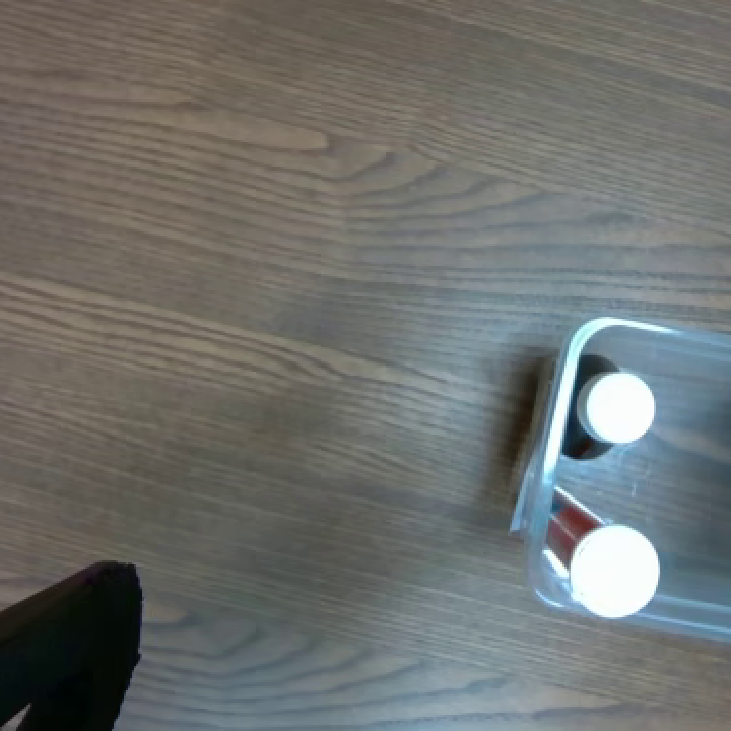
What's the sideways correction so the jaws line up with the white cap @ (616, 557)?
1: 6.1 cm right
2: 6.1 cm left
Answer:
1
Project the fingertip-to-white cap @ (616, 557) vector onto the approach axis: how long is it?
1: 6.4 cm
2: 1.8 cm
3: 11.9 cm
4: 3.4 cm
Answer:
3
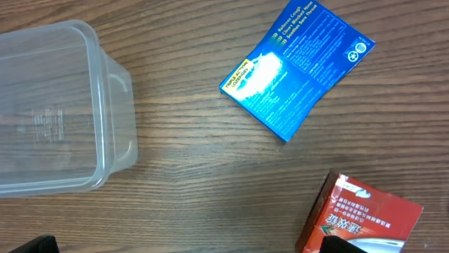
What's the sideways correction so the jaws line up with the red box @ (358, 213)?
1: 14.6 cm left
2: 14.6 cm right
Answer:
2
Project the fingertip-to-blue packet @ (311, 49) vector onto the approach axis: how long is it?
1: 31.5 cm
2: 94.3 cm
3: 18.2 cm
4: 54.5 cm
Answer:
3
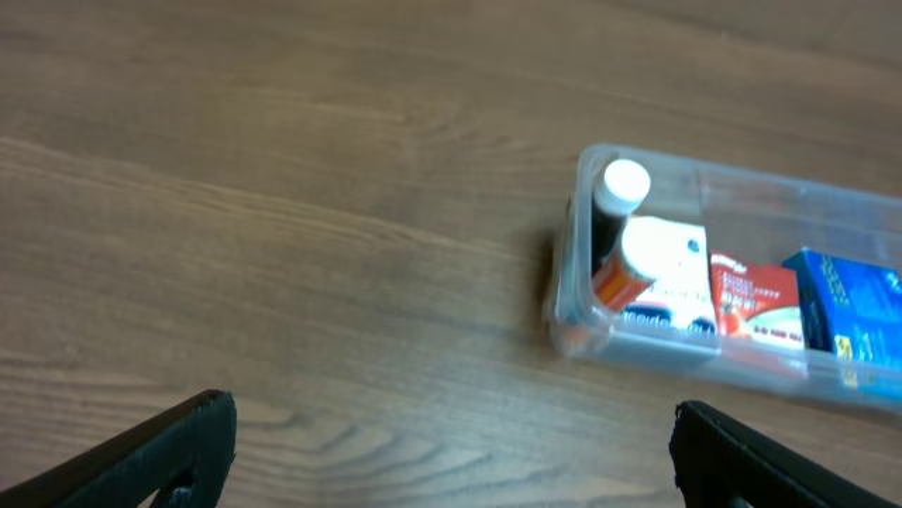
What's the sideways correction so the jaws line up with the blue box @ (850, 289)?
1: 31.5 cm left
2: 31.5 cm right
Answer:
2
Project the fingertip-to-white cap @ (625, 181) vector onto the approach axis: how long is it?
1: 11.5 cm
2: 36.0 cm
3: 20.3 cm
Answer:
3
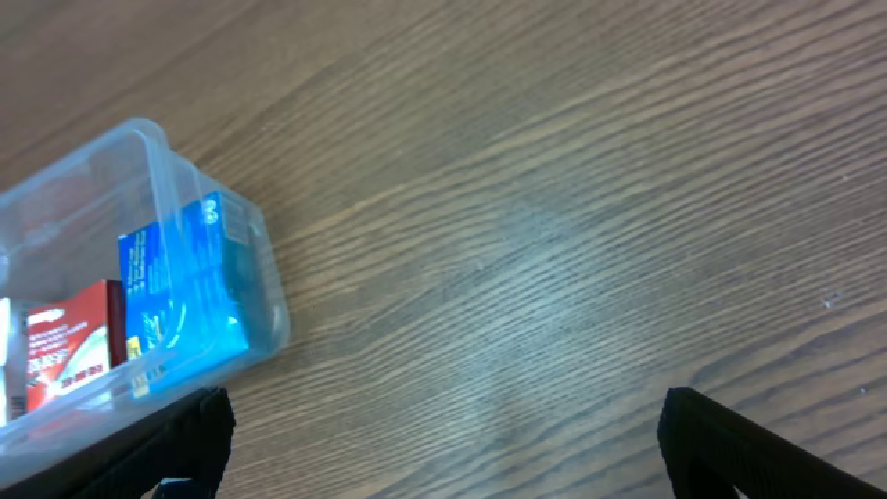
What's the sideways correction so the jaws line up with the red box @ (75, 326)?
1: 24.3 cm right
2: 24.3 cm left
Answer:
2
Project the fingertip-to-red box @ (75, 326) vector onto the approach axis: how long is it?
1: 10.8 cm
2: 17.4 cm
3: 6.7 cm
Answer:
2
